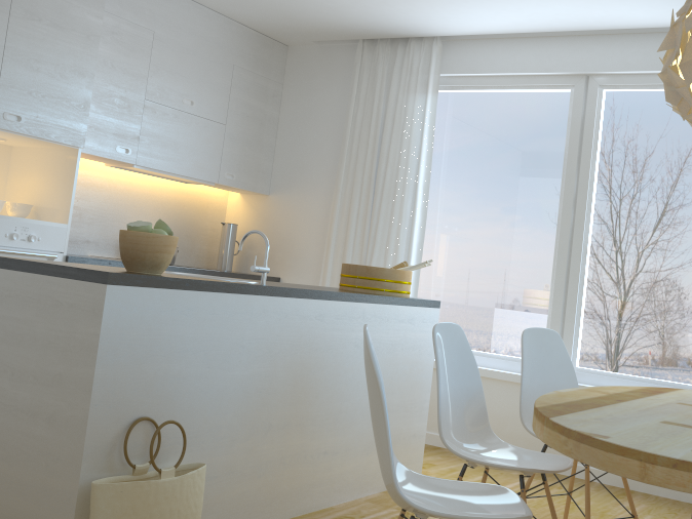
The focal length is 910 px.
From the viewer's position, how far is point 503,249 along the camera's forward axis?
592 centimetres

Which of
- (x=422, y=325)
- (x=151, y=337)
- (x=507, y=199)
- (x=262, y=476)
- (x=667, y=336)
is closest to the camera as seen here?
(x=151, y=337)

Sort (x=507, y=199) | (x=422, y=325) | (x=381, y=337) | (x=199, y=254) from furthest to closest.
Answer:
1. (x=199, y=254)
2. (x=507, y=199)
3. (x=422, y=325)
4. (x=381, y=337)

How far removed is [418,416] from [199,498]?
6.10 ft

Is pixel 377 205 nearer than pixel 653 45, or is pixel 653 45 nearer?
pixel 653 45

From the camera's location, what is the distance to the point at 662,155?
5.43 metres

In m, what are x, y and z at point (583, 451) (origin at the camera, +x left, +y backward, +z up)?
(-0.56, -2.15, -0.45)

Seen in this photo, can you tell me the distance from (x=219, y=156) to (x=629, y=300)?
2879 mm

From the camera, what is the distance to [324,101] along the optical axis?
21.7 ft

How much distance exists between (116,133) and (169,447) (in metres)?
2.80

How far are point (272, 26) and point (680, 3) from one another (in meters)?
2.77

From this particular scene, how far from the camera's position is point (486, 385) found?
229 inches

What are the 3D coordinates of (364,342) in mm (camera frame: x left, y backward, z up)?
(-50, -2408, -216)

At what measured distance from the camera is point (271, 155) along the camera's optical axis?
6.80 m

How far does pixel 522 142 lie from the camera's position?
5899 millimetres

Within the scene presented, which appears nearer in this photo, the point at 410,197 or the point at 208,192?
the point at 410,197

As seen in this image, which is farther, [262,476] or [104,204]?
[104,204]

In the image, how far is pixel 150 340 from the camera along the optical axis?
3.03m

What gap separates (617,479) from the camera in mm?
5341

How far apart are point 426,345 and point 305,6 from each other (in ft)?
7.81

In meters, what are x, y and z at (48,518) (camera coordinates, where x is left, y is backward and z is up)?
(0.92, -2.89, -0.80)

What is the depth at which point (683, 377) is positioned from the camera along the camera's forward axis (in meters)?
5.28

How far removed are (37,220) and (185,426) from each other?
238 cm
